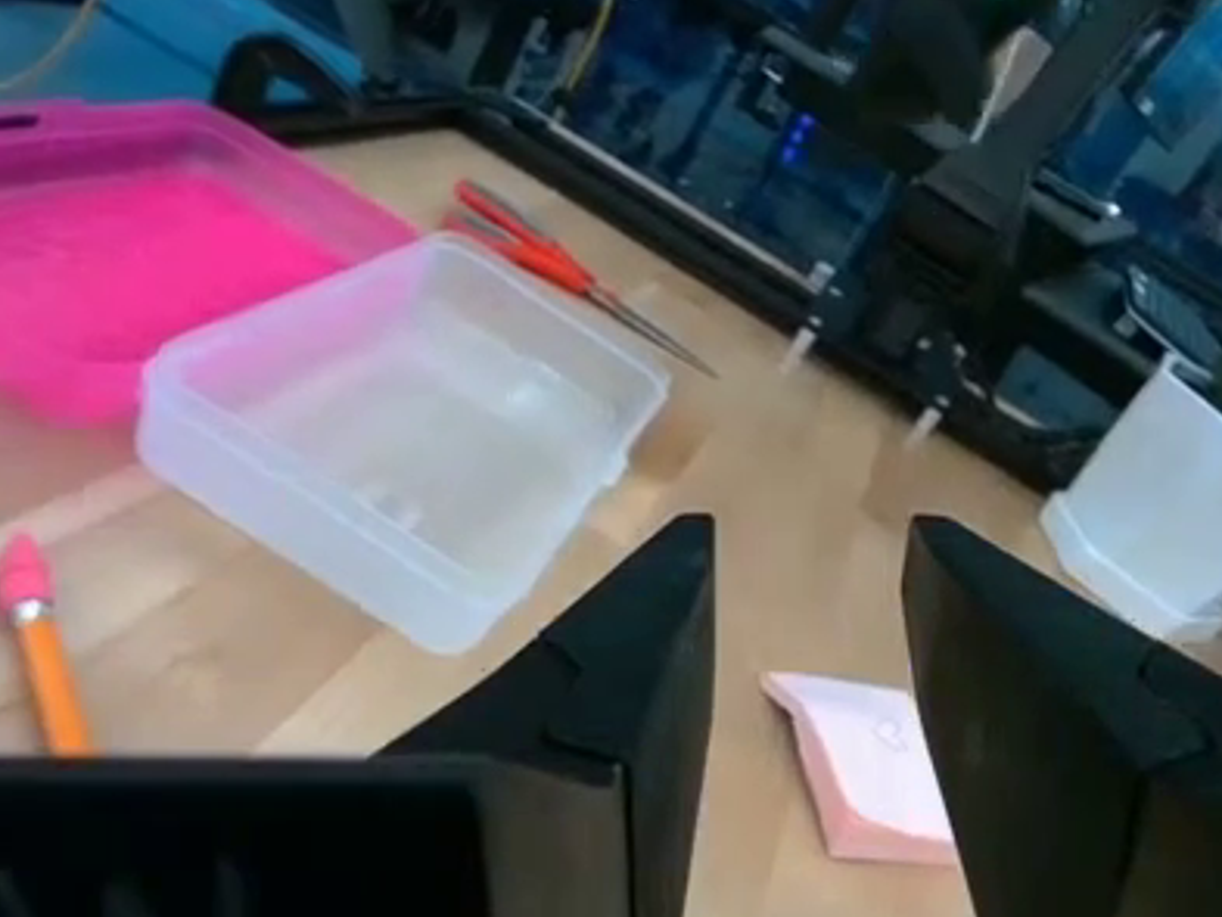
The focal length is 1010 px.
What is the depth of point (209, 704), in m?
0.270
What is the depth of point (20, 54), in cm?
279.1
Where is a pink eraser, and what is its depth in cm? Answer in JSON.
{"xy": [865, 747], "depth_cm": 37.0}
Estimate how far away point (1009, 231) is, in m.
0.684
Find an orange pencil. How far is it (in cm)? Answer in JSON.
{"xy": [20, 585], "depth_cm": 26.2}
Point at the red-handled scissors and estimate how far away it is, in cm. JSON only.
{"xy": [499, 219], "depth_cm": 67.2}
